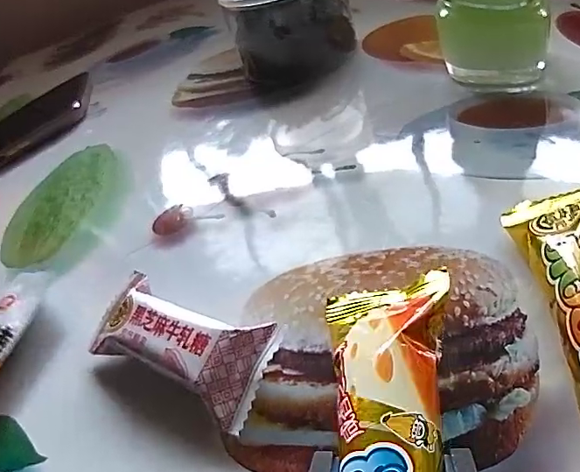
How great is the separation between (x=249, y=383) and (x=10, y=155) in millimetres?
284

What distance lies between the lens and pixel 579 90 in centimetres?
21.9

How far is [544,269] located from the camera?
139 millimetres

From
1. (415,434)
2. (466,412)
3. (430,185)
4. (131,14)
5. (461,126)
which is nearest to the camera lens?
(415,434)

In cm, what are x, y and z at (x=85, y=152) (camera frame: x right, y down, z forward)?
(-12.3, -5.2, 30.4)

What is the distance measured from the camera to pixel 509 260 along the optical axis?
0.161 m

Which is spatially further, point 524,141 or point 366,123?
point 366,123

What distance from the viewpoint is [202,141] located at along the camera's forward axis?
0.875 feet

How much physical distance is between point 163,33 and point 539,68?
307 mm

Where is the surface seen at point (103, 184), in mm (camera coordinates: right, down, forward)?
(-97, -29, 268)

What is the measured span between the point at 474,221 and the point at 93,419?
147mm

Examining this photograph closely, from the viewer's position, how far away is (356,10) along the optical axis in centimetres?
34.3

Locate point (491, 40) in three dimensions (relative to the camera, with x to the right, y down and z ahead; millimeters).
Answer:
(85, -91, 219)

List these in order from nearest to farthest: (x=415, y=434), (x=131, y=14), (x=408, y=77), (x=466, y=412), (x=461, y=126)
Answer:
(x=415, y=434)
(x=466, y=412)
(x=461, y=126)
(x=408, y=77)
(x=131, y=14)

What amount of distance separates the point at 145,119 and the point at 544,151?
0.719ft

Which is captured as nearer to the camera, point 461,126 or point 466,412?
point 466,412

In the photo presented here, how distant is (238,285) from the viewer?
18.8 centimetres

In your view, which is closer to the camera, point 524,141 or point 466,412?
point 466,412

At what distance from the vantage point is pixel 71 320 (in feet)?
0.668

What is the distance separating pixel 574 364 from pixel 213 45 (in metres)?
0.323

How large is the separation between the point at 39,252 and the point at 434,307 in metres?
0.199

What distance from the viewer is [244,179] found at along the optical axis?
0.232 metres

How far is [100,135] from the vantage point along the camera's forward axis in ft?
1.026
